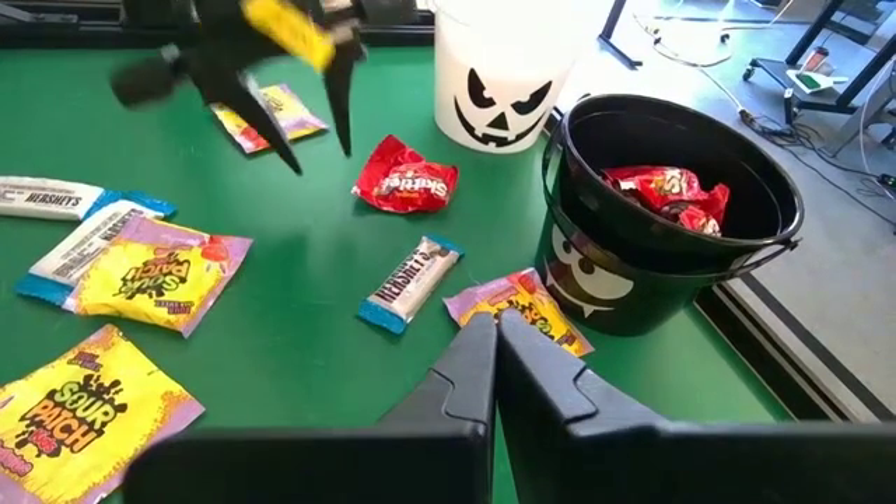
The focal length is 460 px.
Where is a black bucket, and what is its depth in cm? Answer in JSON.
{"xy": [623, 130], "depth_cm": 33.5}
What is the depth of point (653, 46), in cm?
330.0
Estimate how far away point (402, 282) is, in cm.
31.2
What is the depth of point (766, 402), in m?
0.305
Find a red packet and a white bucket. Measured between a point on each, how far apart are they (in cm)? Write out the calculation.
Red packet: at (406, 184), depth ≈ 37.2 cm
White bucket: at (508, 41), depth ≈ 35.6 cm
Gap across the image ≈ 13.6 cm
Depth gap = 37.2 − 35.6 = 1.6 cm
Total distance = √(gap across the image² + depth gap²) = √(13.6² + 1.6²) = 13.7 cm
